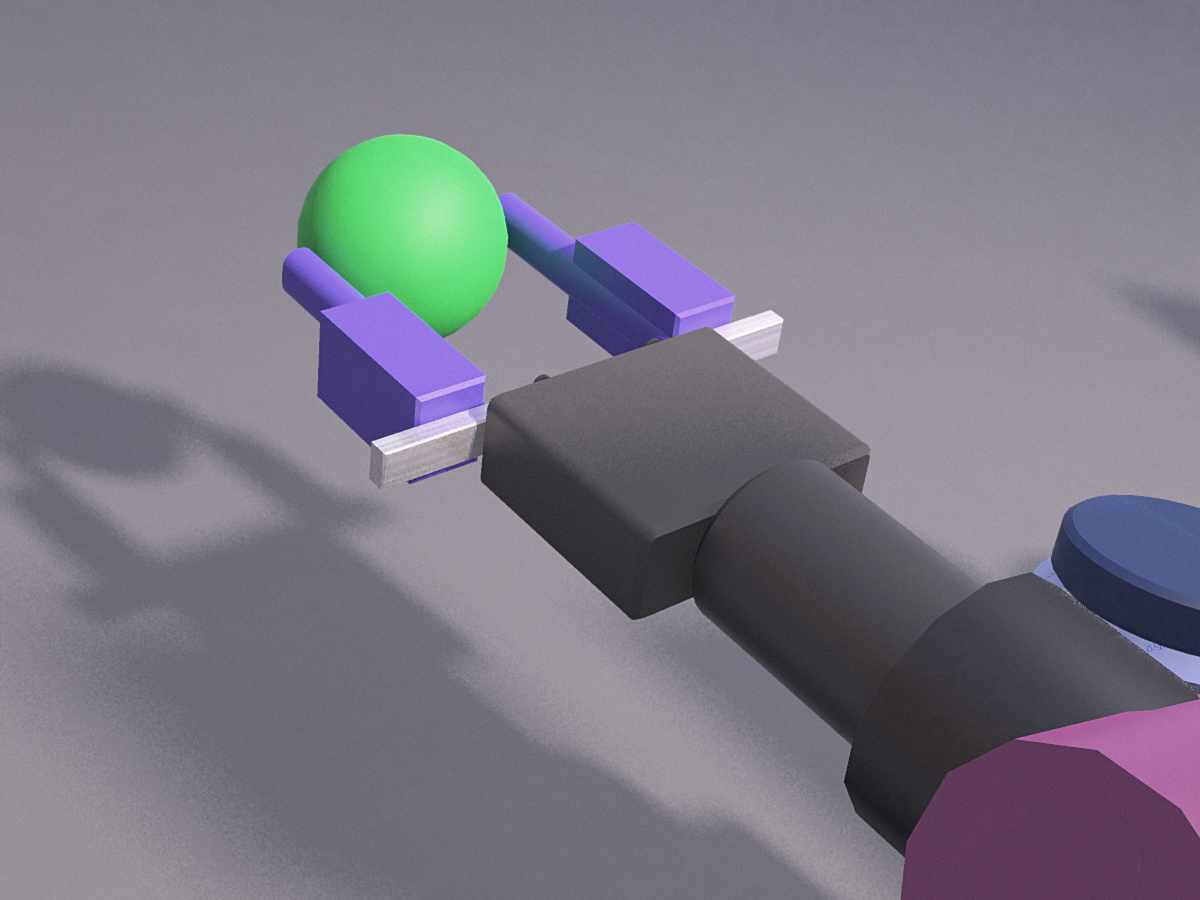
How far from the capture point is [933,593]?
0.424 meters

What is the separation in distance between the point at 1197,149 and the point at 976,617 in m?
1.288

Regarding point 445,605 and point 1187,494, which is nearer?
point 445,605

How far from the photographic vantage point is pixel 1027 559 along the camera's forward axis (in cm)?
77.1

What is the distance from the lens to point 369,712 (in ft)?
1.880

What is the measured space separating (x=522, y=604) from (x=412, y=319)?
0.560ft

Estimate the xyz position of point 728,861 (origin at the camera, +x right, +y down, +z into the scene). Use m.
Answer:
(0.034, 0.108, 0.540)

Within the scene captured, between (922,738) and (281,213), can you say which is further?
(281,213)

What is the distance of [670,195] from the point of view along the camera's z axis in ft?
3.781

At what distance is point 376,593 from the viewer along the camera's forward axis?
25.17 inches

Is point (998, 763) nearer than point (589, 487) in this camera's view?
Yes

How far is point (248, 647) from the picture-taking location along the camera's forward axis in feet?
1.944

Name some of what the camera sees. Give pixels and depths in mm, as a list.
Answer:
- ball [409,227]: 531 mm

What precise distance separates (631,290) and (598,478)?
8.8 centimetres

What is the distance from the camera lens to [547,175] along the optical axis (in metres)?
1.138

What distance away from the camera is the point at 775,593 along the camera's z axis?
1.436 ft

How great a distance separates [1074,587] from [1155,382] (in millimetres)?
513

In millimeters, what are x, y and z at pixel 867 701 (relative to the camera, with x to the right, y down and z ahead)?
(54, 51, 420)
